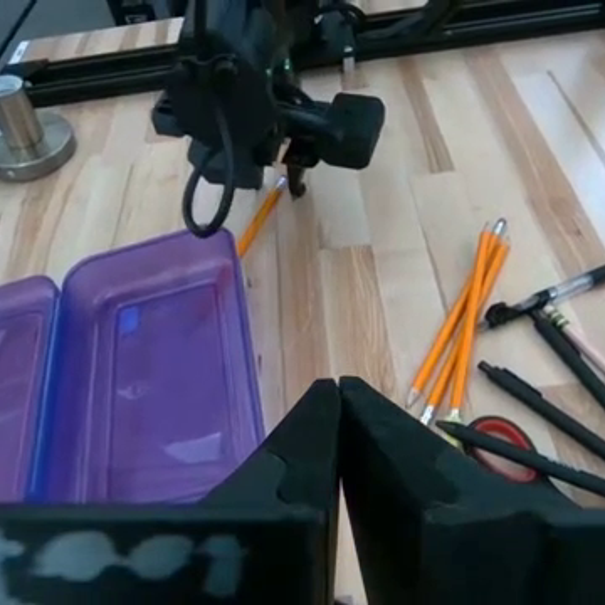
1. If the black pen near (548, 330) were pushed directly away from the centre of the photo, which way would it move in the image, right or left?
right
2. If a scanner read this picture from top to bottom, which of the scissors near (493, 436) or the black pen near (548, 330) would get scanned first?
the black pen
